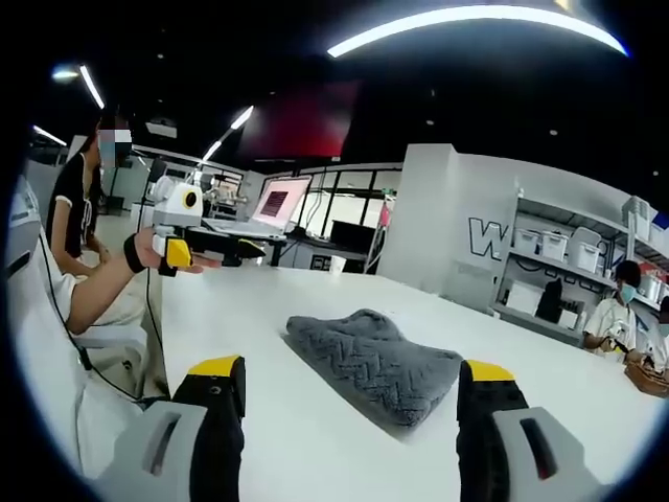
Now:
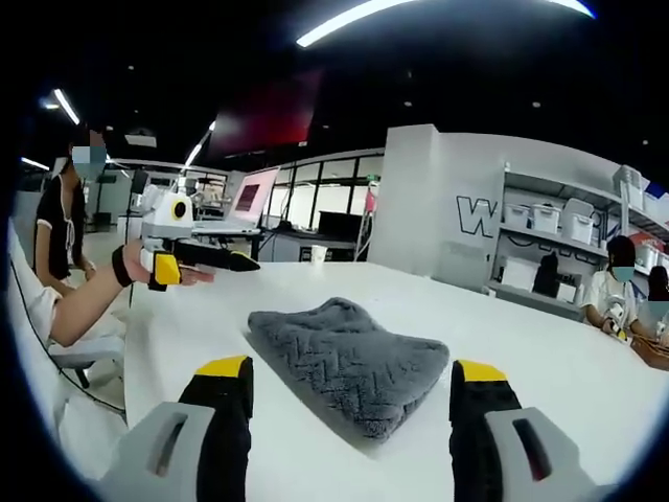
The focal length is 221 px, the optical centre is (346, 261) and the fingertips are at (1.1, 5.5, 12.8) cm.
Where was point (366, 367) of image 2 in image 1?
[403, 368]
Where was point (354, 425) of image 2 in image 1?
[393, 415]
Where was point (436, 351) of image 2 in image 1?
[454, 360]
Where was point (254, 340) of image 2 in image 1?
[293, 342]
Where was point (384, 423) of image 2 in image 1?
[418, 412]
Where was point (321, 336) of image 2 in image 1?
[361, 341]
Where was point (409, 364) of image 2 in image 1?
[434, 368]
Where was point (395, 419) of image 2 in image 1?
[425, 411]
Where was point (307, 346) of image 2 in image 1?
[351, 350]
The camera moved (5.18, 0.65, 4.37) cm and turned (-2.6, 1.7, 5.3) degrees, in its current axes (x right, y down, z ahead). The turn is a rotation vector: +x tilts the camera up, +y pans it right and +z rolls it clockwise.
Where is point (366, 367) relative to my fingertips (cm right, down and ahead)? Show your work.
In image 1: (403, 368)
Lens distortion: too large to triangulate
Depth by eye ≈ 20.0 cm
Right of the camera ≈ 1.9 cm
Down from the camera ≈ 10.5 cm
Offset = (right, down, depth) - fingertips = (1.9, 10.5, 20.0) - (1.1, 5.5, 12.8) = (0.8, 5.0, 7.2) cm
Between the fingers? no
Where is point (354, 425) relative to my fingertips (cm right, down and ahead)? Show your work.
In image 1: (393, 415)
Lens distortion: too large to triangulate
Depth by eye ≈ 15.7 cm
Right of the camera ≈ 0.7 cm
Down from the camera ≈ 14.5 cm
Offset = (right, down, depth) - fingertips = (0.7, 14.5, 15.7) - (1.1, 5.5, 12.8) = (-0.4, 9.0, 2.9) cm
Between the fingers? no
